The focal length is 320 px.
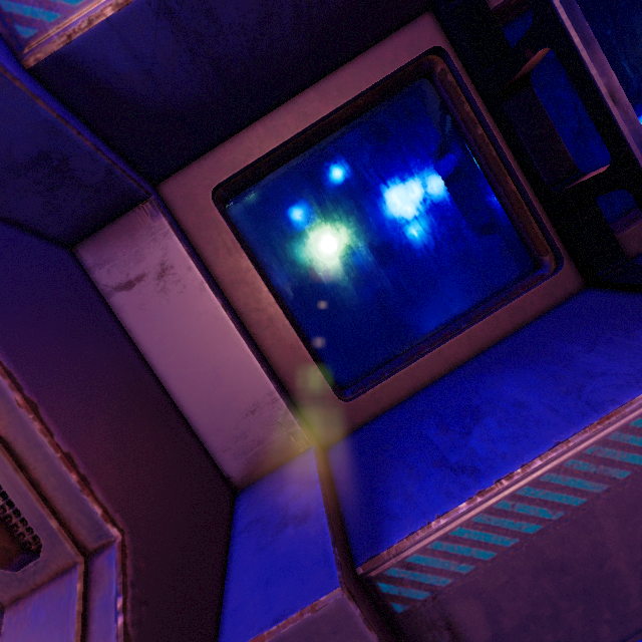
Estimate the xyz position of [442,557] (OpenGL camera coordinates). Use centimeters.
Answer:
(36, -70, -96)

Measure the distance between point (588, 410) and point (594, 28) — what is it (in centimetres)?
185

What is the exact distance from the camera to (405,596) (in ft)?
3.16

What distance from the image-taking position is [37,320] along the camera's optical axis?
36.9 inches

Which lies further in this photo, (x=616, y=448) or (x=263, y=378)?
(x=263, y=378)

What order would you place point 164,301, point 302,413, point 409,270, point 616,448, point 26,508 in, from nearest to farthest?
1. point 26,508
2. point 616,448
3. point 164,301
4. point 302,413
5. point 409,270

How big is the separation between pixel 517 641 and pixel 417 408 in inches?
29.3

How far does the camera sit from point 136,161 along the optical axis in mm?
1246

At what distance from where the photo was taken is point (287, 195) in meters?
1.58

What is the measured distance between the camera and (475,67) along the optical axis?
134cm

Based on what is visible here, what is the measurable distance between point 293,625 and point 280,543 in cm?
23

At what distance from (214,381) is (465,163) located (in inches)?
61.8

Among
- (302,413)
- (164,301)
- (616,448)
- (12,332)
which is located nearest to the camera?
(12,332)

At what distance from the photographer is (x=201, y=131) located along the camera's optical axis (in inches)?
50.6

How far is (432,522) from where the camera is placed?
96cm

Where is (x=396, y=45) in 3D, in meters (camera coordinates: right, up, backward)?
(0.32, 1.18, -1.37)

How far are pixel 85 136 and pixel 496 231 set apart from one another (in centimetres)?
171

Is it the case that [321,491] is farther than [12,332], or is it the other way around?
[321,491]

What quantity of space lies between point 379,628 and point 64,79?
1.77 m

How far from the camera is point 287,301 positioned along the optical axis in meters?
1.61

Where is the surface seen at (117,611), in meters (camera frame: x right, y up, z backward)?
(-0.44, -0.63, -0.70)

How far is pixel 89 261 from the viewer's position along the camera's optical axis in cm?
129

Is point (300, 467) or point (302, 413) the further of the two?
point (302, 413)
